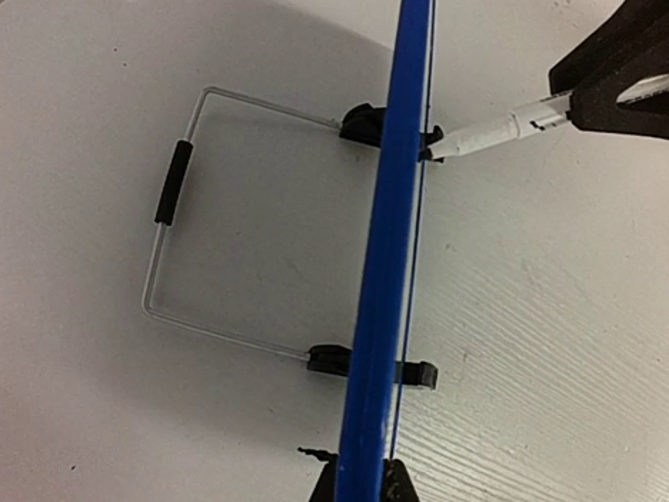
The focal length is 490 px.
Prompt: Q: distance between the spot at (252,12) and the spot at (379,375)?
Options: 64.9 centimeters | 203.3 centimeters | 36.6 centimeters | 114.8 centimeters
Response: 36.6 centimeters

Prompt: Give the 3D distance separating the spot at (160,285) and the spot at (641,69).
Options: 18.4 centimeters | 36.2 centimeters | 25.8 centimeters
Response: 25.8 centimeters

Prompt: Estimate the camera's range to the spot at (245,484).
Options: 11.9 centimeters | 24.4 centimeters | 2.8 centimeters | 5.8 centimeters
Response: 24.4 centimeters

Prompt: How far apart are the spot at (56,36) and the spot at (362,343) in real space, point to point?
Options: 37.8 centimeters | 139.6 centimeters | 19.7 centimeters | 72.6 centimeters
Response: 37.8 centimeters

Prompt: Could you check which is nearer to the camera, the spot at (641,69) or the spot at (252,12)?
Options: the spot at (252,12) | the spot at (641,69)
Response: the spot at (641,69)

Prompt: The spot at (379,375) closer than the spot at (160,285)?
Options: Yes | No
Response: Yes

